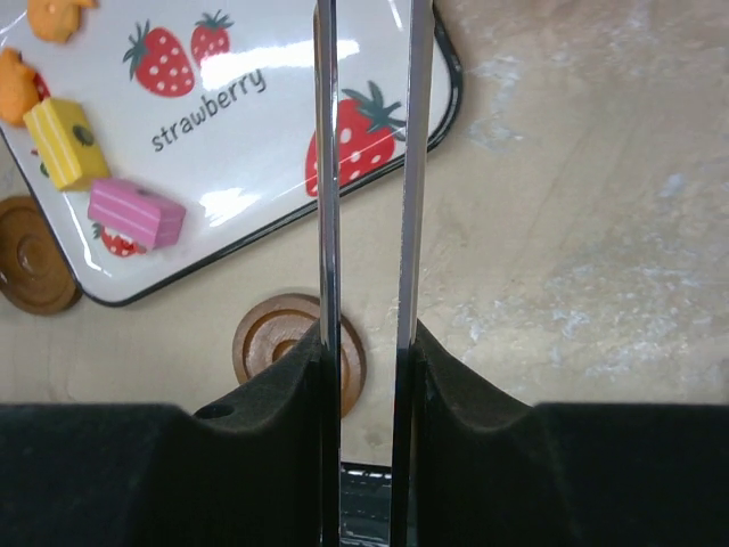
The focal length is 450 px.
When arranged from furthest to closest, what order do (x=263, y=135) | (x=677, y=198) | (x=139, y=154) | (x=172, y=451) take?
(x=139, y=154) → (x=263, y=135) → (x=677, y=198) → (x=172, y=451)

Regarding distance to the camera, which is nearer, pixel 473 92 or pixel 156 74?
pixel 473 92

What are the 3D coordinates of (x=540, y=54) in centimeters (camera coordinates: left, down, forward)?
(-10.2, -13.7, 27.0)

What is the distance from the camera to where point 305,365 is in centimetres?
10.0

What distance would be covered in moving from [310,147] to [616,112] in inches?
7.76

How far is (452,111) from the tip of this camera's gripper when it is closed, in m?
0.180

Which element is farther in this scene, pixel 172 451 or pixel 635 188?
pixel 635 188

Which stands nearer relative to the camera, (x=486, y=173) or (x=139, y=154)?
(x=486, y=173)

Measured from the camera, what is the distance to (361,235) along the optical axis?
1.059 feet

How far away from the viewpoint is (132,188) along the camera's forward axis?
347 mm

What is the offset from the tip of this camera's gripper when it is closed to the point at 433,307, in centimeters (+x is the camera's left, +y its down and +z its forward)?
(-4.5, 0.4, 17.0)

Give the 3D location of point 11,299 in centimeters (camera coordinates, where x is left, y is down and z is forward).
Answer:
(33.8, 1.8, 41.4)

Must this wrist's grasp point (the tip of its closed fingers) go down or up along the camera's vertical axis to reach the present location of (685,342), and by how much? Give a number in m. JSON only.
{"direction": "down", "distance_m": 0.024}

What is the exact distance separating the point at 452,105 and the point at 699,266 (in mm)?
180

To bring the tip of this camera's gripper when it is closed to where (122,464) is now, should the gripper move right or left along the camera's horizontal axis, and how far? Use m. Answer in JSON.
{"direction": "left", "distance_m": 0.017}

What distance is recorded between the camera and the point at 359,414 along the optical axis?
353 mm

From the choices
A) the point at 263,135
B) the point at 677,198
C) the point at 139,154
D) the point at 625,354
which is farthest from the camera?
the point at 139,154

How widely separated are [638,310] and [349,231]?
0.653ft

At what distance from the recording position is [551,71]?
27.0 cm

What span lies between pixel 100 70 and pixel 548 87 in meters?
0.336

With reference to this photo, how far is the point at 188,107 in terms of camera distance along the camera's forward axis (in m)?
0.336

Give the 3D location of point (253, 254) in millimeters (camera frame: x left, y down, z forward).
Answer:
(93, -19, 350)

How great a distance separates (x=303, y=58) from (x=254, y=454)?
31.0cm

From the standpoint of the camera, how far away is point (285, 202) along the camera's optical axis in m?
0.326

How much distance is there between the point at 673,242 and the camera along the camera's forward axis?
27.0 cm

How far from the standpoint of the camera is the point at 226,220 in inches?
13.58

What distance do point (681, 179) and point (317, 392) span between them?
0.270 metres
